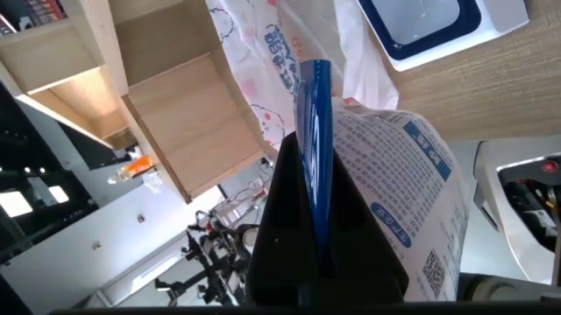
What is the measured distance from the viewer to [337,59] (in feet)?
1.37

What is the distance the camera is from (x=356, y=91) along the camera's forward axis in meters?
0.30

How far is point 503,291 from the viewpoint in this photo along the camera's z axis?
482 mm

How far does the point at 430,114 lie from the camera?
34.2 cm
